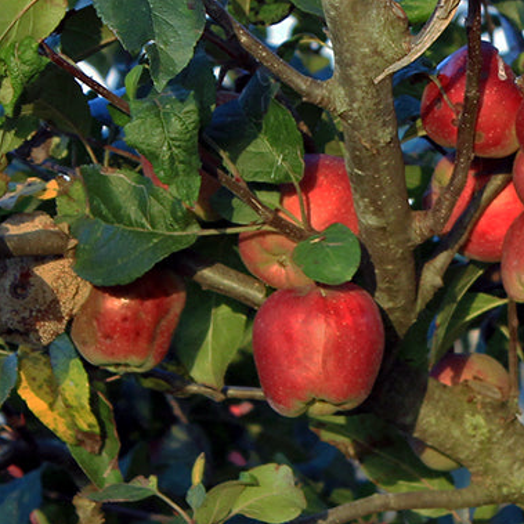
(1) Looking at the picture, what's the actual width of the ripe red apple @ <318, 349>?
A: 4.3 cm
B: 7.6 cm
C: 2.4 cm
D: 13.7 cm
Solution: B
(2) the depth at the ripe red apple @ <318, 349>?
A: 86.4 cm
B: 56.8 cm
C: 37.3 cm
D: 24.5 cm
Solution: A
